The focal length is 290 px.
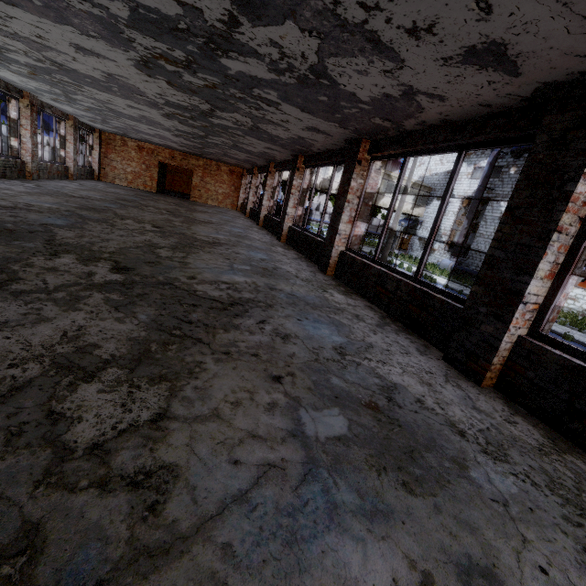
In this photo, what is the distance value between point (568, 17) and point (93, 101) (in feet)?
40.5

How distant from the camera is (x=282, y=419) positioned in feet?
7.04

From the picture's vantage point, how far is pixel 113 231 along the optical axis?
6.66 m

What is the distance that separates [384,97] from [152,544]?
5.22 metres

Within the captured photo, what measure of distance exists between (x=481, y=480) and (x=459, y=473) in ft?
0.50

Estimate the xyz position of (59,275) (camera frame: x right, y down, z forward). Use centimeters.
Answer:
(-293, -22, 369)

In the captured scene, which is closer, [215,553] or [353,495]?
[215,553]

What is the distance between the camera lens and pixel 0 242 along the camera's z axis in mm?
4320

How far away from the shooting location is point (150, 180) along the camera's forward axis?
2153 cm

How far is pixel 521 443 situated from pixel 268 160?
47.5 feet

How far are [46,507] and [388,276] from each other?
5194 millimetres

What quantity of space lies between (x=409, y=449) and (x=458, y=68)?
3.72 meters

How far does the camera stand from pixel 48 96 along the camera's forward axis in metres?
11.1

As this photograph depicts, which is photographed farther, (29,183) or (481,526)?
(29,183)

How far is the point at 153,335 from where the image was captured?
2838 millimetres

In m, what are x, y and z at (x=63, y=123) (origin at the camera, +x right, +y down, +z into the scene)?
(-11.86, -8.79, 15.16)

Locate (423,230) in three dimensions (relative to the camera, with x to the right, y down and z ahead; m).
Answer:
(13.86, -6.66, 31.12)

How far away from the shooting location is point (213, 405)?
2.13 metres

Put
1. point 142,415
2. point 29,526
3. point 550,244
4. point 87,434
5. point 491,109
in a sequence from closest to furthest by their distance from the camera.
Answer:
1. point 29,526
2. point 87,434
3. point 142,415
4. point 550,244
5. point 491,109

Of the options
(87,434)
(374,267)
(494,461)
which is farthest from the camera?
(374,267)

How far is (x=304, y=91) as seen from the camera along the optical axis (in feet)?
15.3

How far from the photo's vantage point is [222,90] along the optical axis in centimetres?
554

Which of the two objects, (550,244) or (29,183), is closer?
(550,244)
